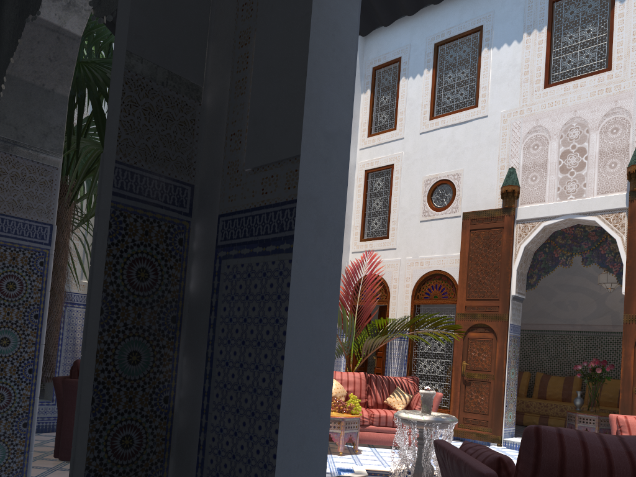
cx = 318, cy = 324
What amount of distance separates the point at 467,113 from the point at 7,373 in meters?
5.68

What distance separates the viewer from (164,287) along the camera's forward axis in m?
1.55

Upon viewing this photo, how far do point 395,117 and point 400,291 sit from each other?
2.28m

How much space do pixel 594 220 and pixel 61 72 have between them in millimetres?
4745

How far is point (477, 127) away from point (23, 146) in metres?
5.19

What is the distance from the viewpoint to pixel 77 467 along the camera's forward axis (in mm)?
1337

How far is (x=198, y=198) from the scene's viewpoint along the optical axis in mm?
1619

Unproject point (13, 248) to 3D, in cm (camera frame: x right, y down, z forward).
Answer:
(-126, -31, 225)

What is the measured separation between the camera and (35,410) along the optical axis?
7.61ft

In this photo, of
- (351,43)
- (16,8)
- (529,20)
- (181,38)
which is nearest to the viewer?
(351,43)

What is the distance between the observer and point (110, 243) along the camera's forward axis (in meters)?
1.43

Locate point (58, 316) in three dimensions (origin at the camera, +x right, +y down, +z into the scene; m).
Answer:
(-1.63, -0.05, 3.41)

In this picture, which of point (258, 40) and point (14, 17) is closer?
point (258, 40)

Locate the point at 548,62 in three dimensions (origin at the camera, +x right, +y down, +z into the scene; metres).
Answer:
(2.41, -2.74, 5.69)

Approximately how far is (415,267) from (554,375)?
2732 millimetres

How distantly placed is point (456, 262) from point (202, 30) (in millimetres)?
4970

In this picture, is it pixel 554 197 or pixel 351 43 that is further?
pixel 554 197

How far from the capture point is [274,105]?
54.5 inches

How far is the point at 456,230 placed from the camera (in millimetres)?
6245

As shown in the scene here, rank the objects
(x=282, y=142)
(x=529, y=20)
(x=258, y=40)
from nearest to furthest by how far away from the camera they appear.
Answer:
(x=282, y=142), (x=258, y=40), (x=529, y=20)

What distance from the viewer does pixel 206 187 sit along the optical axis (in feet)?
5.23

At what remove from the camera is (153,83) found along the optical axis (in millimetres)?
1513

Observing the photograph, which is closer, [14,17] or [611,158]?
[14,17]
